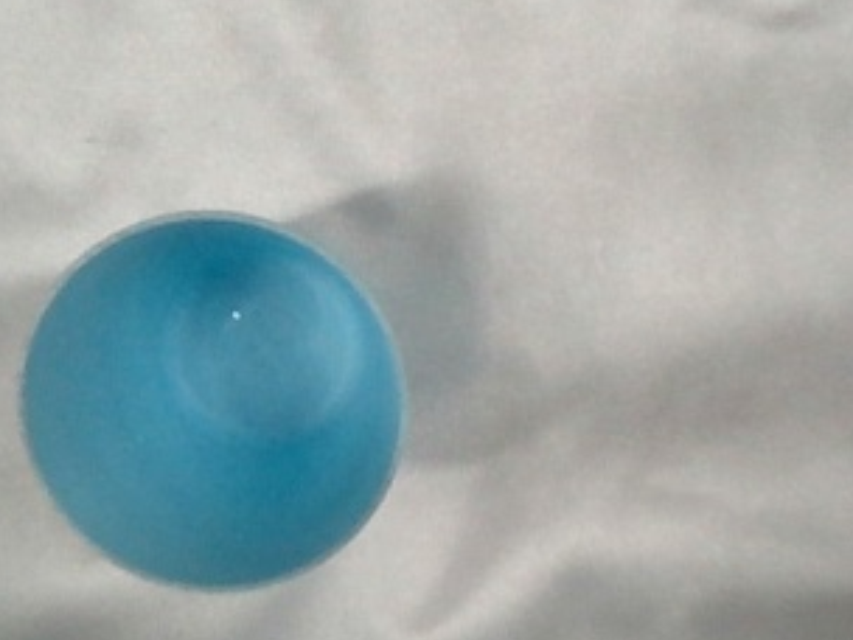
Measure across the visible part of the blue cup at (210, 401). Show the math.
Real size ≈ 7.8 cm
Endpoints: (42, 317), (386, 489)
Size in the image = sqrt((386 - 42)^2 + (489 - 317)^2) = 385 px
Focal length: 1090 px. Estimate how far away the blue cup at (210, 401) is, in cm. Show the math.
Distance = focal length * real size / size in the image = 1090 * 7.8 / 385 = 22.1 cm
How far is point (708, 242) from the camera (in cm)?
29.8
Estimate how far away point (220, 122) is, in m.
0.287
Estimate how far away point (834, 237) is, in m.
0.300
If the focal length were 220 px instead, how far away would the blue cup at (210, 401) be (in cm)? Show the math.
Distance = focal length * real size / size in the image = 220 * 7.8 / 385 = 4.5 cm
